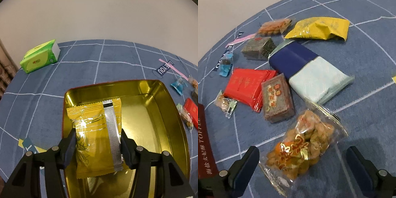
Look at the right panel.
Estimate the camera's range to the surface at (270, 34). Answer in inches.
9.0
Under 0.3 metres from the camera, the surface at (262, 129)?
yes
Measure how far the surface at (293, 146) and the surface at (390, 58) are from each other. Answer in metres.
0.168
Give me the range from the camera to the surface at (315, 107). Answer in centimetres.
12.0
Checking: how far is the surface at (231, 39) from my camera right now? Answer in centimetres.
31.6
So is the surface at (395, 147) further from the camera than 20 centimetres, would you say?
no
